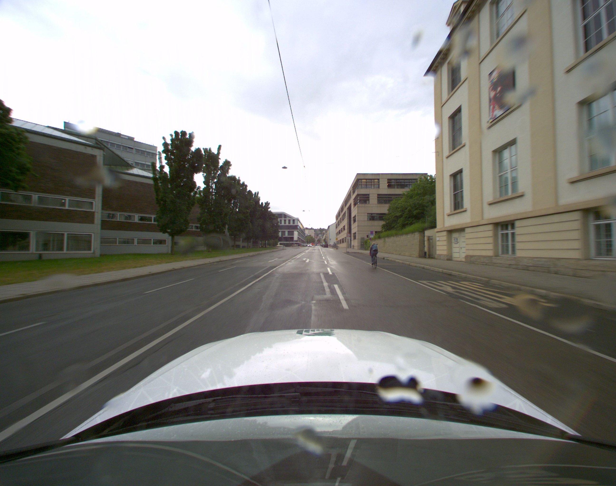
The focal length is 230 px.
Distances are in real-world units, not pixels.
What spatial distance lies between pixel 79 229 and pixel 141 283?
54.7ft

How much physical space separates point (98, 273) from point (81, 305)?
25.1ft

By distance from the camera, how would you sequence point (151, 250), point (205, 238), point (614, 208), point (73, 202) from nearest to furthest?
1. point (614, 208)
2. point (73, 202)
3. point (151, 250)
4. point (205, 238)

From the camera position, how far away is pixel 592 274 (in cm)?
873

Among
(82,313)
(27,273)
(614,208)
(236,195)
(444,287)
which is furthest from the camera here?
(236,195)

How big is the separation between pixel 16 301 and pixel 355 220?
57706 mm

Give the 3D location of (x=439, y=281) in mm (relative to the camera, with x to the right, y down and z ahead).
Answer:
(5189, 1593, 9375)

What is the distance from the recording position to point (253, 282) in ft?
30.0

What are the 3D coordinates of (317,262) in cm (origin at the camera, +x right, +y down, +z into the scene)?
(39, 164, 1808)

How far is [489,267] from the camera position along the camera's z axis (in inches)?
510

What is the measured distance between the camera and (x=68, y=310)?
576cm

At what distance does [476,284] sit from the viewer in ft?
28.9

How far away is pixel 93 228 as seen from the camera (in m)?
20.3

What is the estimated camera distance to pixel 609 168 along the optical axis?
8324mm

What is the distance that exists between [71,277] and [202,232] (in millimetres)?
31024

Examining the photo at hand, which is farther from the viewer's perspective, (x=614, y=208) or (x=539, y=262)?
(x=539, y=262)

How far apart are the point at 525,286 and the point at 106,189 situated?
3667cm

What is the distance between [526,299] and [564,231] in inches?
244

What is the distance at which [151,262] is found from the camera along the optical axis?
17.1 meters

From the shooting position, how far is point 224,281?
971 centimetres

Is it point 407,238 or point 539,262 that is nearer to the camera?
point 539,262

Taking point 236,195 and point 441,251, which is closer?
point 441,251

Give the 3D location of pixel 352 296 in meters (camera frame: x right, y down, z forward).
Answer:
(1.13, 1.52, 6.45)
